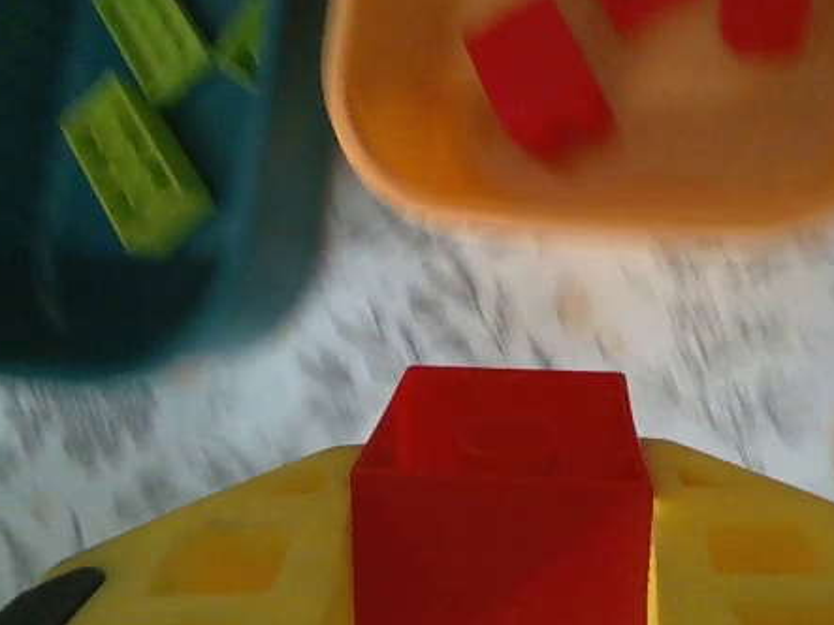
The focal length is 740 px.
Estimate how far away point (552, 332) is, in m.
0.24
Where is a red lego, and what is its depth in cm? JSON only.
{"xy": [505, 492], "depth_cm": 6.8}
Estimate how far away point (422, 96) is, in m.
0.25
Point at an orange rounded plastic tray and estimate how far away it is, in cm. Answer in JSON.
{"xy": [731, 144], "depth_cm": 23.5}
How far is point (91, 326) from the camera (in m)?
0.30
